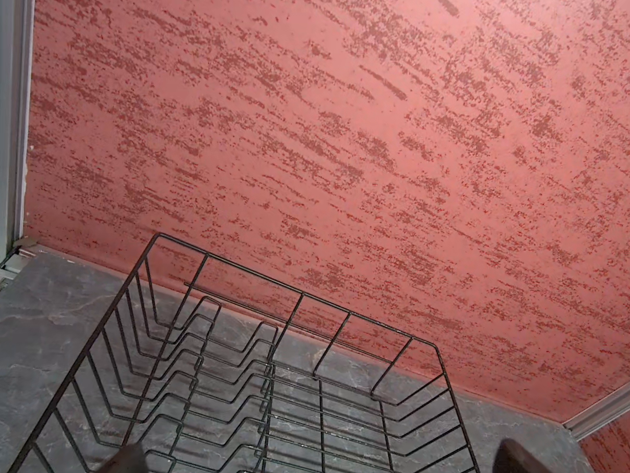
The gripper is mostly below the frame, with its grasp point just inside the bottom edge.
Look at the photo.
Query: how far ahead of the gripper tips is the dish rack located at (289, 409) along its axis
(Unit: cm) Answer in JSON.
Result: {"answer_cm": 29.1}
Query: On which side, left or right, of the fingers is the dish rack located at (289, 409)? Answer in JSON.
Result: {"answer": "left"}
